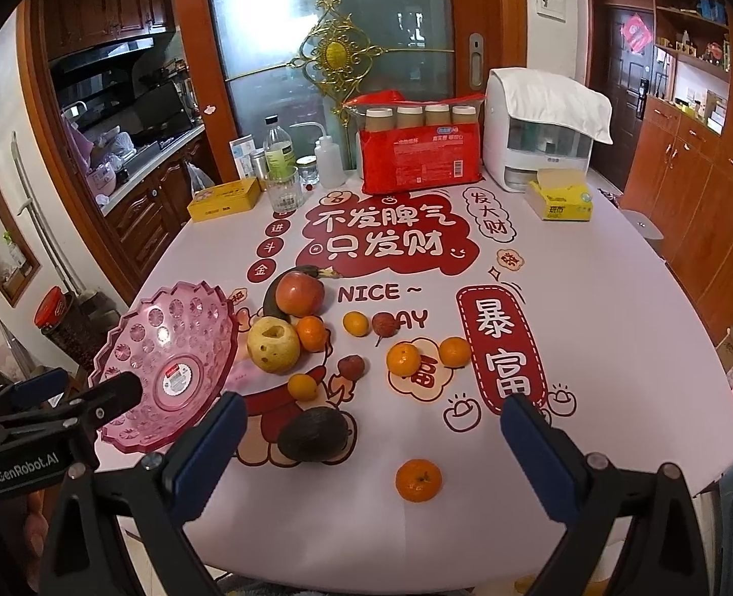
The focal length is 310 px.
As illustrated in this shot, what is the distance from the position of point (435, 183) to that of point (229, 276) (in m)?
0.492

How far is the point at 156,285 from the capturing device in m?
0.554

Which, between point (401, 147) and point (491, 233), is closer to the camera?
point (491, 233)

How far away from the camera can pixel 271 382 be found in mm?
379

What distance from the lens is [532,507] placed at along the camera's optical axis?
23.5cm

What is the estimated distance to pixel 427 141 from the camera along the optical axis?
0.601m

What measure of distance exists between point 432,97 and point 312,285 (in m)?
0.622

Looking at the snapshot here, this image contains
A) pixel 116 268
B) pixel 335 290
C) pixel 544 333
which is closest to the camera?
pixel 544 333

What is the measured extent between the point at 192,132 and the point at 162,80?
0.588 metres

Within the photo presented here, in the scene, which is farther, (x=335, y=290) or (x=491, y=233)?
(x=491, y=233)

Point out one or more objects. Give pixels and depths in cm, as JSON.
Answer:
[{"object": "pink plastic fruit bowl", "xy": [170, 367], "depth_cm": 40.3}, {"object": "red apple", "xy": [301, 293], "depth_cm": 41.4}, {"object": "dark avocado", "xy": [313, 434], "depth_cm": 28.4}, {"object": "yellow pear", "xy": [273, 344], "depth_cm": 35.3}]

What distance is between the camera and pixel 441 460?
0.956ft

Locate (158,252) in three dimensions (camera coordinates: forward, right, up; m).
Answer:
(1.429, -1.154, 0.257)

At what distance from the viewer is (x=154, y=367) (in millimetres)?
401

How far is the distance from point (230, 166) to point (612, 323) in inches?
38.54

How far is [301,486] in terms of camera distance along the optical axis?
285 mm

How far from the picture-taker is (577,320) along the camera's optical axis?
15.40 inches

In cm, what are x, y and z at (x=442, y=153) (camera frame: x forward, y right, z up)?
(62.4, 16.6, 32.2)
